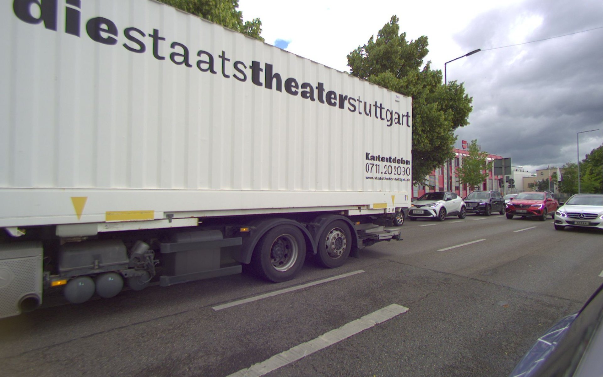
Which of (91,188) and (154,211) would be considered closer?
(91,188)

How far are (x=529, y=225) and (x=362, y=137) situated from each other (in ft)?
36.8

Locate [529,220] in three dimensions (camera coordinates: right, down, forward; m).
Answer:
(11.58, 1.71, 15.55)

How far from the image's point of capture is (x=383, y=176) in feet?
22.3

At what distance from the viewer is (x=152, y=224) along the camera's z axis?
3.83m

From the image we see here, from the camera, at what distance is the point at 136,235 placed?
439cm

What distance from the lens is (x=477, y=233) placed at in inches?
415

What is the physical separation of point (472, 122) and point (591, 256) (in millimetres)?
13850

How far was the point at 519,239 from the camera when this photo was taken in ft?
30.5

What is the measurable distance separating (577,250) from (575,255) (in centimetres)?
69

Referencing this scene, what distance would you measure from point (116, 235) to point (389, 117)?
18.5 ft

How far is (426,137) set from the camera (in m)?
16.8

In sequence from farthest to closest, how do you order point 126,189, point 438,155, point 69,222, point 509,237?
point 438,155 > point 509,237 > point 126,189 > point 69,222

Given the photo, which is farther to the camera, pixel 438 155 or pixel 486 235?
pixel 438 155

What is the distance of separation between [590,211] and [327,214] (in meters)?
11.6

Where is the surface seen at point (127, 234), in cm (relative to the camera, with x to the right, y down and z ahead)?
(-233, 65, 427)

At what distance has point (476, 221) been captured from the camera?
15.2m

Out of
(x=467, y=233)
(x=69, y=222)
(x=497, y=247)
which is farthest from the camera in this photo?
(x=467, y=233)

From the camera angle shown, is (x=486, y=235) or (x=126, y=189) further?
(x=486, y=235)

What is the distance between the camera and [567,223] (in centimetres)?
1195

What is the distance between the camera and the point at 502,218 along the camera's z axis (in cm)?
1671

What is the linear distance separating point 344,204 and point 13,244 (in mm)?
4798

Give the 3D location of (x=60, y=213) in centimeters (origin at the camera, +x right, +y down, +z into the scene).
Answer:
(-243, 29, 320)
